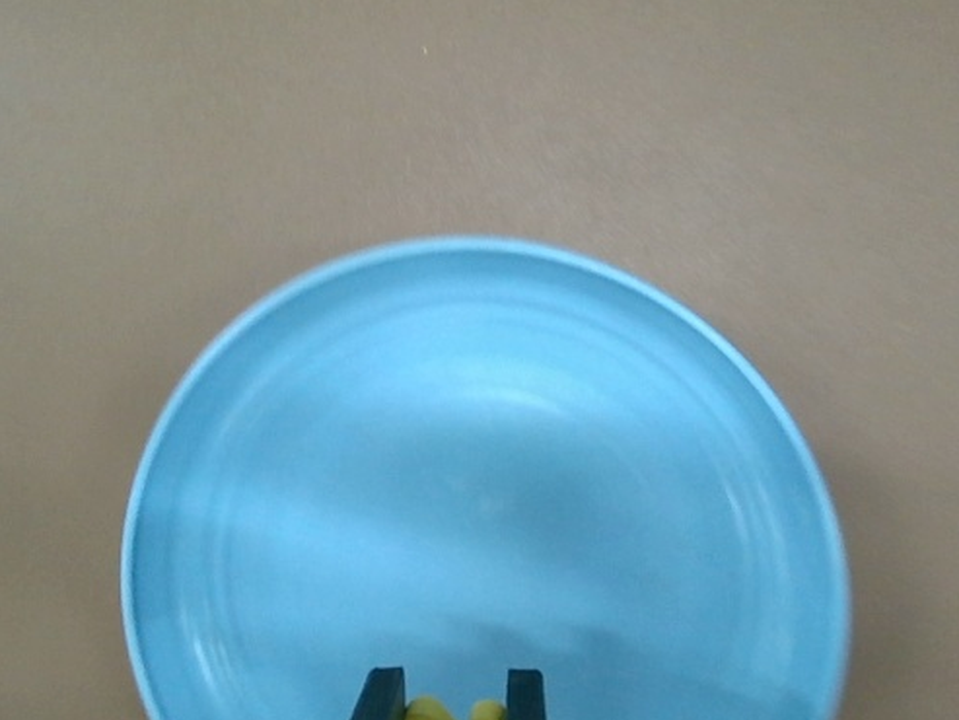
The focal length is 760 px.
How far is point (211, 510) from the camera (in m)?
0.217
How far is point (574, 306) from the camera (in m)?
0.200
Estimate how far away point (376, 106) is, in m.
0.215
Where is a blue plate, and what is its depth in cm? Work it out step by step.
Location: (461, 460)
Endpoints: (131, 507), (836, 532)
Span in pixels = sqrt((836 - 131)^2 + (532 - 507)^2) = 705 px
Real span: about 18.8 cm
Depth = focal length * real span / span in pixels = 760 * 18.8 / 705 = 20.3 cm
